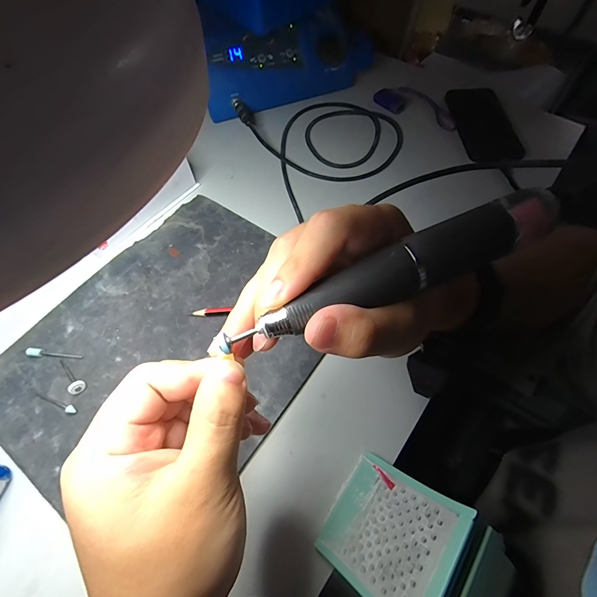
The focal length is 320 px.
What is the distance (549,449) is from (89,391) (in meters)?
0.380

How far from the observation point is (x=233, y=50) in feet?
1.421

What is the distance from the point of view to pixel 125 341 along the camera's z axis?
1.000ft

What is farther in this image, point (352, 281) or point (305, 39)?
point (305, 39)

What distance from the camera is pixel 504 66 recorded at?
0.855m

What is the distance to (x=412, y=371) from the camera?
0.256 metres

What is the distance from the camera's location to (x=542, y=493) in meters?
0.246

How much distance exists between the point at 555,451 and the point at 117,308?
395mm

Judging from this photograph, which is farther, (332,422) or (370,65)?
(370,65)

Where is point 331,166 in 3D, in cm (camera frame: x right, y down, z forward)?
(4.3, -17.2, 42.3)

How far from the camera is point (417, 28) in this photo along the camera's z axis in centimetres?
76.1

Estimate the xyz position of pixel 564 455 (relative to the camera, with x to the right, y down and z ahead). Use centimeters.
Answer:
(19.6, 11.6, 23.9)

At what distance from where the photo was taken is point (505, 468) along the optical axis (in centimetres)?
27.3

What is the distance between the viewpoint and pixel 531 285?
0.890ft

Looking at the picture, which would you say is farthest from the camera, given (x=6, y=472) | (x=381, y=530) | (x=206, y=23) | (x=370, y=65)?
(x=370, y=65)

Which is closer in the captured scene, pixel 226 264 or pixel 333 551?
pixel 333 551

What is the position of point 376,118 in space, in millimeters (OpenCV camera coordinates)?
(113, -262, 473)

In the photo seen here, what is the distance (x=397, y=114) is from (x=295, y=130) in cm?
15.4

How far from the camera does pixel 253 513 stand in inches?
9.28

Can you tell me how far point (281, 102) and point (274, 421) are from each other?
445mm

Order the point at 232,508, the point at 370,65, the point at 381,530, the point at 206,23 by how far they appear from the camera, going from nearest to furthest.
the point at 232,508 < the point at 381,530 < the point at 206,23 < the point at 370,65

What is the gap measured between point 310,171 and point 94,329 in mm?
303

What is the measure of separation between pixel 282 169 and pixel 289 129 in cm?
8.7
